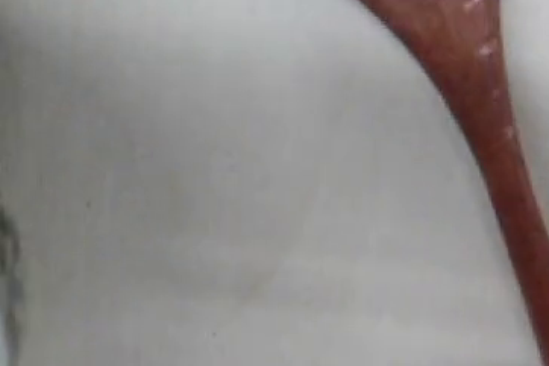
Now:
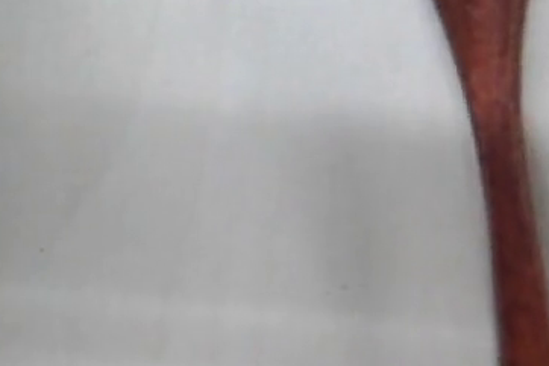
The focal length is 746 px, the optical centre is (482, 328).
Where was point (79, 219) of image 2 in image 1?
[255, 305]
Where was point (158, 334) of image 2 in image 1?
out of view
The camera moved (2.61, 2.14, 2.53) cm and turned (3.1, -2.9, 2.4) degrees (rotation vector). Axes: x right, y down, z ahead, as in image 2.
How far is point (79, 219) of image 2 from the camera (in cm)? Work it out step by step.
In image 1: (255, 305)
Lens distortion: small
With the camera's turn undone = (255, 305) rotated by (-3.1, 2.9, -2.4) degrees = (296, 354)
Disparity in x = 296 - 79 = 217 px
Pixels from centre = 296 - 482 = -186 px
Depth = (focal length * move right - pixels from centre * move ahead) / disparity = (746 * 2.61 - (-186) * 2.53) / 217 = (1947.06 - (-470.58)) / 217 = 2417.64 / 217 = 11.1 cm
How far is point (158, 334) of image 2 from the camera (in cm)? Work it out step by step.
In image 1: out of view, so can't triangulate
Depth by eye: about 12.0 cm
